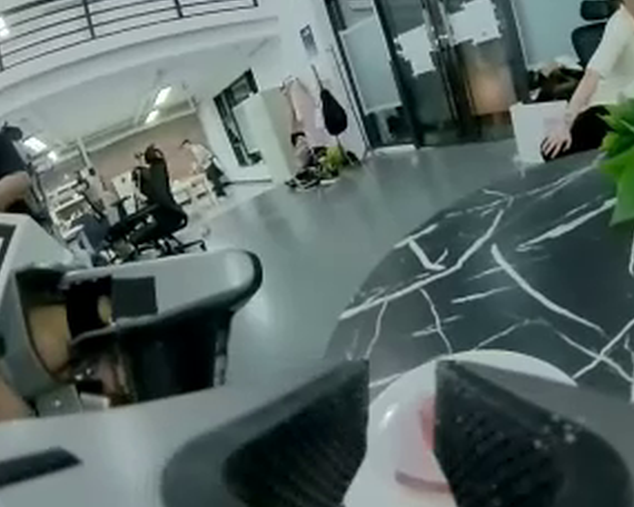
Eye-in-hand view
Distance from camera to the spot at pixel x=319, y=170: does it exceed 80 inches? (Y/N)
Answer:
Y
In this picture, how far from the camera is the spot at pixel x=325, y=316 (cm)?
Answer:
183.5 centimeters
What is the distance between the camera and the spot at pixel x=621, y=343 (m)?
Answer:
0.177 meters
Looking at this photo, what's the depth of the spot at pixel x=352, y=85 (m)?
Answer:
4.332 meters
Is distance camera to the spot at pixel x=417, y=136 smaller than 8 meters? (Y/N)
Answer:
Y
